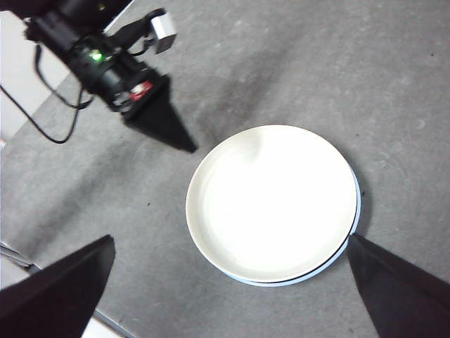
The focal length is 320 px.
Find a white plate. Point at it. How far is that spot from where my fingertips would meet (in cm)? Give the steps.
Where the fingertips would meet: pixel (233, 244), depth ≈ 12.3 cm
White plate: pixel (271, 200), depth ≈ 40.2 cm
Ahead = object depth - fingertip depth = 40.2 - 12.3 = 27.9 cm
Right of the fingertips ≈ 5.0 cm
Down from the fingertips ≈ 1.1 cm
Total distance = √(ahead² + right² + down²) = √(27.9² + 5.0² + 1.1²) = 28.4 cm
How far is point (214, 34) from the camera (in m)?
0.668
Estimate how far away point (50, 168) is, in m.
0.613
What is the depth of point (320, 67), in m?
0.505
